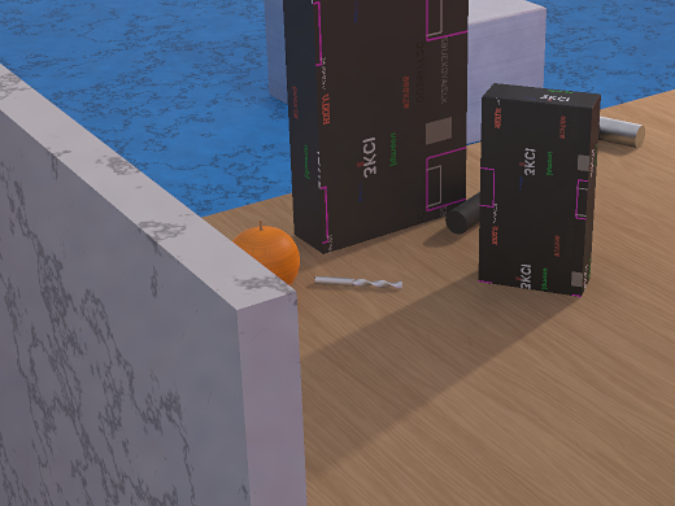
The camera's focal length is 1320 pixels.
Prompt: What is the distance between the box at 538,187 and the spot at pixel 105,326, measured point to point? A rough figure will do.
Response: 2 feet

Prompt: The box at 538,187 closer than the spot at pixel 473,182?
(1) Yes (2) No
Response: (1)

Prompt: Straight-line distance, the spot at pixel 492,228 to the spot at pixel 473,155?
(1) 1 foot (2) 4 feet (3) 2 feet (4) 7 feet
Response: (1)

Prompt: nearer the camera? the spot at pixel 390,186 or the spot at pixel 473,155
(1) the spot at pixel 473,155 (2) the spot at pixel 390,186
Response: (2)

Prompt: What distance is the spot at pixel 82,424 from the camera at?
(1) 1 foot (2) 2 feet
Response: (2)

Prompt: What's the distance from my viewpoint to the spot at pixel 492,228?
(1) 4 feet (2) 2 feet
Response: (1)

